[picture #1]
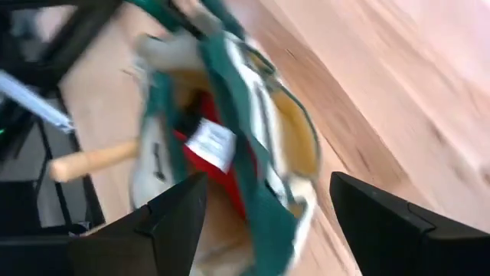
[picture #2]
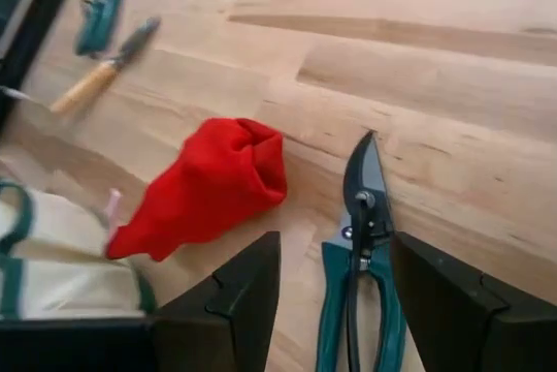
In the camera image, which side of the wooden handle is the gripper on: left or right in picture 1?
right
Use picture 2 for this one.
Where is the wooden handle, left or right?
left
